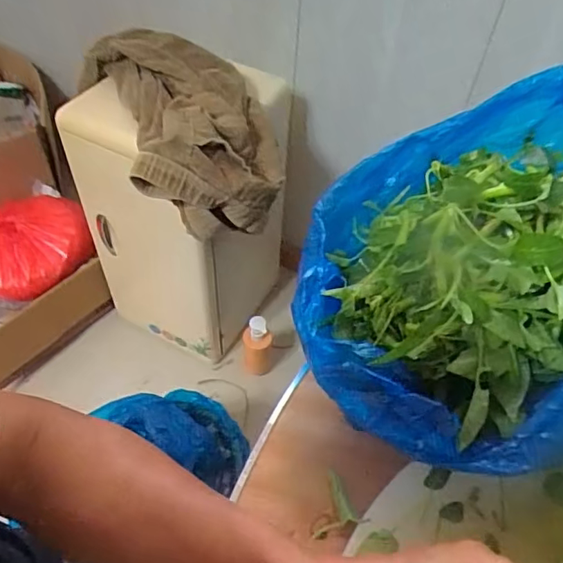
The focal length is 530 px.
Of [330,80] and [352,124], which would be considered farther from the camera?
[352,124]

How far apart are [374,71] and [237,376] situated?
0.747 metres

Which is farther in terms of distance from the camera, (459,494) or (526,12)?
(526,12)

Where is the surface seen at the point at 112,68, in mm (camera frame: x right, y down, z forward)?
(-293, -369, 920)

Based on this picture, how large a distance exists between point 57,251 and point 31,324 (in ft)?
0.564

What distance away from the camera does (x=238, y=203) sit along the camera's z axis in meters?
0.802

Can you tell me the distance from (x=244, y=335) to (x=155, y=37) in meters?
0.609

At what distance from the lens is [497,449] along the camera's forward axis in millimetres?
333

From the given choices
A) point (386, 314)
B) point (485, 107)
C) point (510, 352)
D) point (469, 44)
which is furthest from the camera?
point (469, 44)

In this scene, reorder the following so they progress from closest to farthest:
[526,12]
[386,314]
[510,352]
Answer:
[510,352] < [386,314] < [526,12]

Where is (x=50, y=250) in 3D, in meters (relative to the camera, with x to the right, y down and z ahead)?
(-0.508, -0.068, 1.165)

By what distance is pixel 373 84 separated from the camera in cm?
114.4

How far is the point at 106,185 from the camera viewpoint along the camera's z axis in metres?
0.934

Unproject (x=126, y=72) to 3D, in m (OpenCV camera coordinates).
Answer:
(-0.263, -0.354, 0.902)

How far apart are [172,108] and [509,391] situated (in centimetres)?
65.1

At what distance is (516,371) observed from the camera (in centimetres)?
35.5

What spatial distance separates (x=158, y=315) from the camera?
1.184 meters

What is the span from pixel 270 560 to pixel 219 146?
59.7cm

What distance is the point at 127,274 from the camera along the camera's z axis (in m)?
1.128

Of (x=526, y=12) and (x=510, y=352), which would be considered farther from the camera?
(x=526, y=12)

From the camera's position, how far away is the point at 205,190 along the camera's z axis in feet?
2.531

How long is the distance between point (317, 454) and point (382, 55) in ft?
2.850

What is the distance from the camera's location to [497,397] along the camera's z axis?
352 mm
